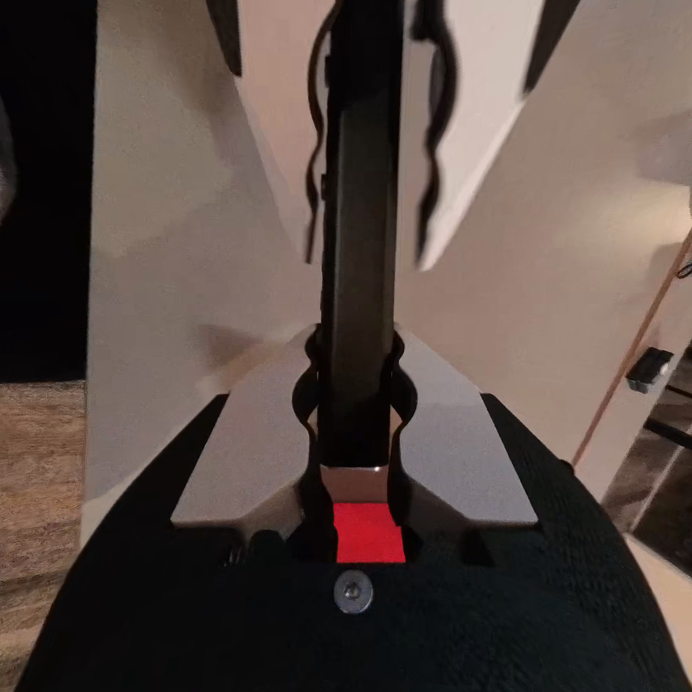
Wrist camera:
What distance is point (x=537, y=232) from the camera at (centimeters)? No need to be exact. 30
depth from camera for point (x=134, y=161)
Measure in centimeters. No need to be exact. 17
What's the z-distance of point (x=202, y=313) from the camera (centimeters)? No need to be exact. 21
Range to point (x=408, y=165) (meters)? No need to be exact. 0.23
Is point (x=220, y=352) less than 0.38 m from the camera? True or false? True
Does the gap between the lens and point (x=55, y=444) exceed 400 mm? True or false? True
